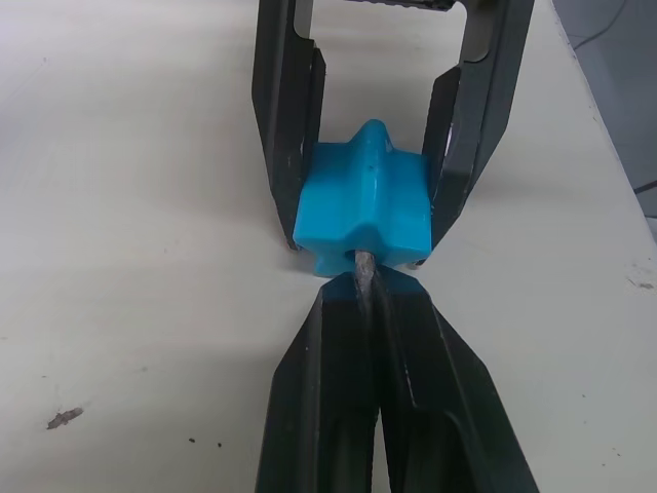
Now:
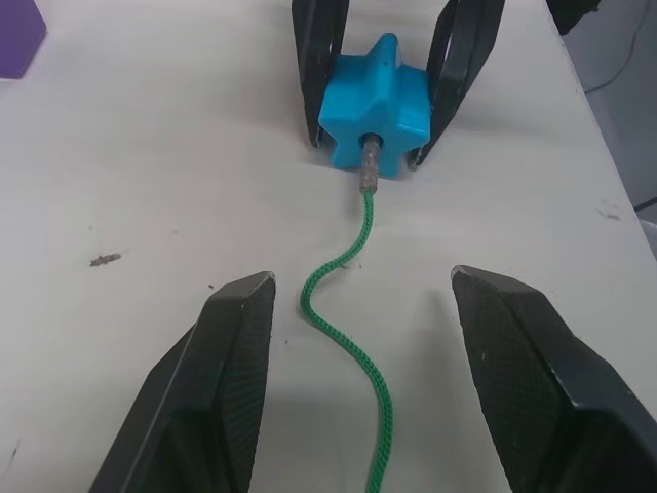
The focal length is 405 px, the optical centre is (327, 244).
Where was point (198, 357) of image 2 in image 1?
on the gripper
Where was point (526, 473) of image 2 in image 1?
on the gripper
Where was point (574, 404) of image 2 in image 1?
on the gripper
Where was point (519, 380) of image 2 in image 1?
on the gripper
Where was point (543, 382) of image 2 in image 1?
on the gripper
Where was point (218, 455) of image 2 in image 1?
on the gripper
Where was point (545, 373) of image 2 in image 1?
on the gripper
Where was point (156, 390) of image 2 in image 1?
on the gripper
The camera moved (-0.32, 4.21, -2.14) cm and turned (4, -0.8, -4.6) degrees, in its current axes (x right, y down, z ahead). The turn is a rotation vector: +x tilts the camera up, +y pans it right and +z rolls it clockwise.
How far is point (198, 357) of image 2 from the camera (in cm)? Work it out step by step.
Same point in image 1: it moves with the camera, so can't triangulate
Estimated depth ≈ 6.4 cm
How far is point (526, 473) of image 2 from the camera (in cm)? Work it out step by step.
Same point in image 1: it moves with the camera, so can't triangulate
Estimated depth ≈ 6.5 cm
